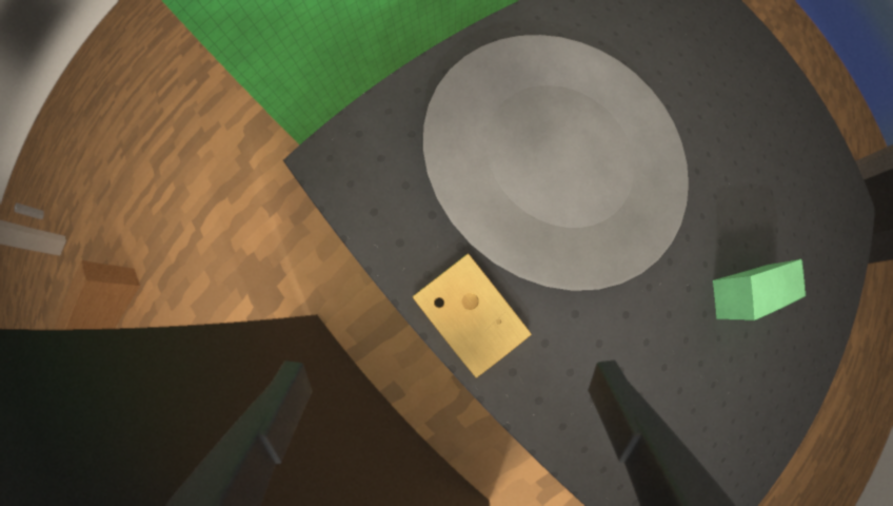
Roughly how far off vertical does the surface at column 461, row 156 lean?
67°.
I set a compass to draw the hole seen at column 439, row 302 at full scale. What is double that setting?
0.3 in.
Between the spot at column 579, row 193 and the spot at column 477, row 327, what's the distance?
5.8 in.
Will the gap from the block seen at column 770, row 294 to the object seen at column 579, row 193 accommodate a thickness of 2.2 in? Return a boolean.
True
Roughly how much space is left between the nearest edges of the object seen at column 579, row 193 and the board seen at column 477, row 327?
0.5 in.
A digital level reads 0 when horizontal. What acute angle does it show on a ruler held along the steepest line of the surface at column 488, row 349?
0°.
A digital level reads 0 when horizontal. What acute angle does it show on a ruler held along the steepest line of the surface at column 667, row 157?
24°.
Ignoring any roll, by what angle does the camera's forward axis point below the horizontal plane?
82°.
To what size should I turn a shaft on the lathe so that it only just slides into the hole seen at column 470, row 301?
0.5 in.
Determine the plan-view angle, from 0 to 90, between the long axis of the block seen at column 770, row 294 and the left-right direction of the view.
7°.
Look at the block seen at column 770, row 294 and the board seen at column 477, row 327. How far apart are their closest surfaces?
8.4 in.
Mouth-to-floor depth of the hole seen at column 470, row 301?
0.4 in.
